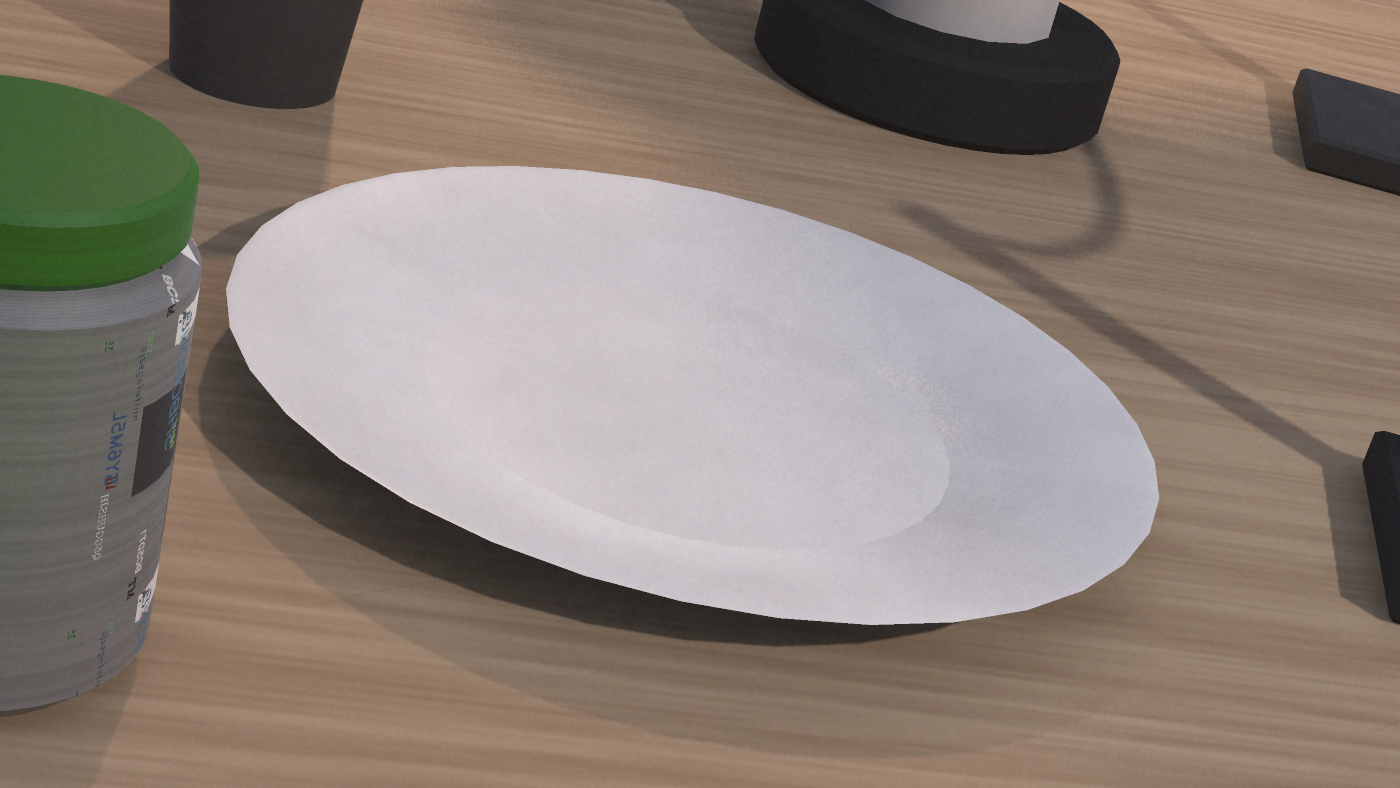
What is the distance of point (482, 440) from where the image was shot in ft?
1.870

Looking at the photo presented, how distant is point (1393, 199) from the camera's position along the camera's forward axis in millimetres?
939

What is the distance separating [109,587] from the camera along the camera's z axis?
432 millimetres

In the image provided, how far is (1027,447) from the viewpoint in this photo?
62.3 centimetres

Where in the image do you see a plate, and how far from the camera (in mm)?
(692, 395), 619 mm

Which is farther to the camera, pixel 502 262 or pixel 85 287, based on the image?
pixel 502 262

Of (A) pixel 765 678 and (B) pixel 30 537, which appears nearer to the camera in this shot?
(B) pixel 30 537

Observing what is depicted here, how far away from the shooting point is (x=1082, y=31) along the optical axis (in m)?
0.924

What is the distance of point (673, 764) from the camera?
18.64 inches

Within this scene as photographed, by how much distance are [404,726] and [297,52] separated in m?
0.332

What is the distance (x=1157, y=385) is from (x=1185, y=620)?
14.5 cm

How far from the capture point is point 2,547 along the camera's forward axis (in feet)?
1.352

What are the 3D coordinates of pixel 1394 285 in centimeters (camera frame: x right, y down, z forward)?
(25.4, -4.0, 84.4)

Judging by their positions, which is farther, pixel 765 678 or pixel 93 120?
pixel 765 678

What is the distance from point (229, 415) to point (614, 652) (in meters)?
0.121

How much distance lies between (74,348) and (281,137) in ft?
1.100

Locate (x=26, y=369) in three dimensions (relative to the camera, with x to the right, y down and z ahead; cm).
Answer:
(-11.6, -0.4, 39.7)

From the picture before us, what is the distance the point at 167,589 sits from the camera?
0.488m
